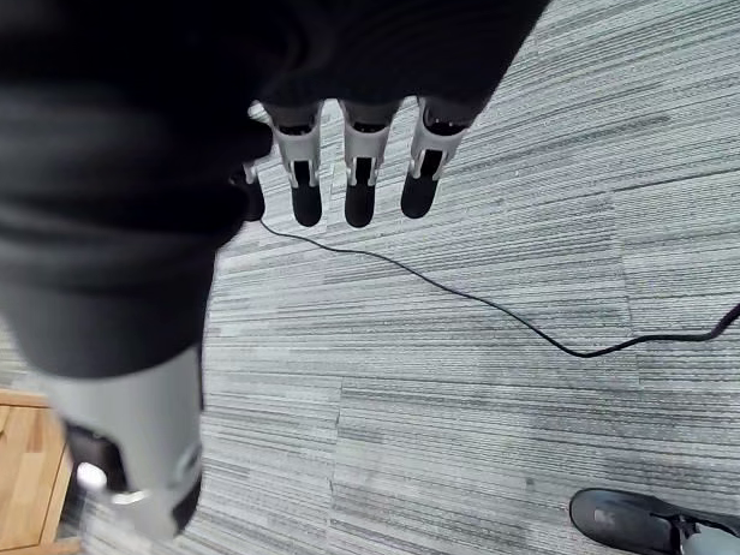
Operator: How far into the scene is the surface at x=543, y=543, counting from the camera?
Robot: About 49.4 cm from the camera.
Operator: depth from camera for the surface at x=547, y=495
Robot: 51.0 cm, roughly.
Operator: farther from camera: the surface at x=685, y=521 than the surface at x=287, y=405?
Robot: no
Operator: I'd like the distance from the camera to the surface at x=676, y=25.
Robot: Somewhere near 65.1 cm.
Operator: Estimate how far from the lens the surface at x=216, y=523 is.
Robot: The camera is 74.6 cm from the surface at x=216, y=523.
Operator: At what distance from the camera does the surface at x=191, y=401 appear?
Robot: The camera is 7.1 cm from the surface at x=191, y=401.
